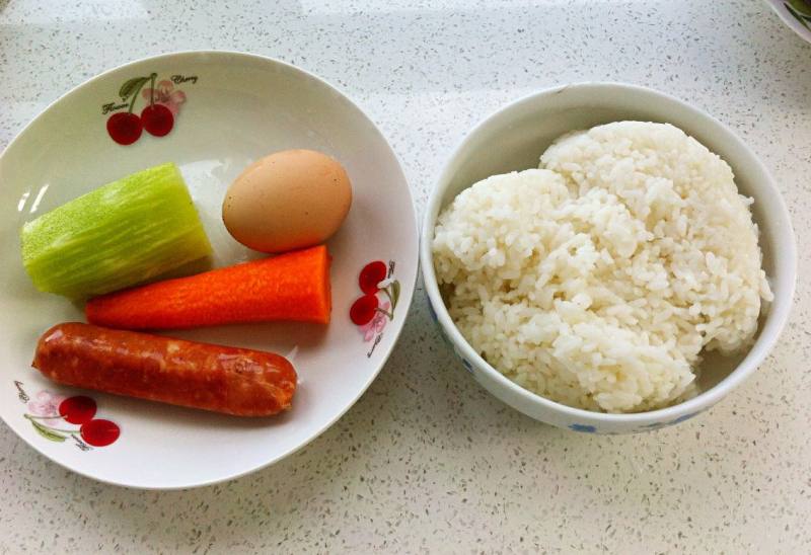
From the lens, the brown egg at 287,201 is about 46.9 cm away.
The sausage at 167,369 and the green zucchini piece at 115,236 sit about 6.8 cm from each other.
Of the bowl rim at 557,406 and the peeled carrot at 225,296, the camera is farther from the peeled carrot.
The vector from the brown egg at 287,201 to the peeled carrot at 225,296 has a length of 5.3 cm.
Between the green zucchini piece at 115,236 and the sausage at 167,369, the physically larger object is the sausage.
